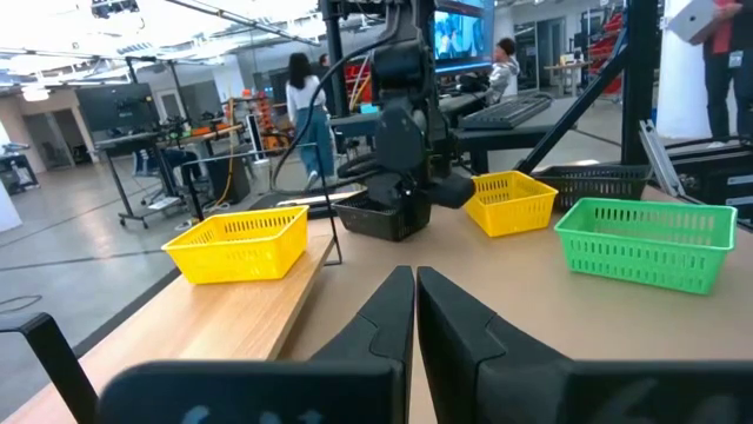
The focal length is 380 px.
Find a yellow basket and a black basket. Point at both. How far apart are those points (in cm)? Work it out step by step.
Yellow basket: pixel (244, 246), depth ≈ 50.6 cm
Black basket: pixel (378, 222), depth ≈ 71.7 cm
Gap in the image plane ≈ 18.0 cm
Depth gap = 71.7 - 50.6 = 21.1 cm
Straight-line distance = √(gap in the image plane² + depth gap²) = √(18.0² + 21.1²) = 27.7 cm
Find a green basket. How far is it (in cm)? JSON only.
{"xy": [654, 243], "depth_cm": 43.4}
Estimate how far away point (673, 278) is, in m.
0.442
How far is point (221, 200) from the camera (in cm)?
344.3
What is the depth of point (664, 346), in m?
0.371
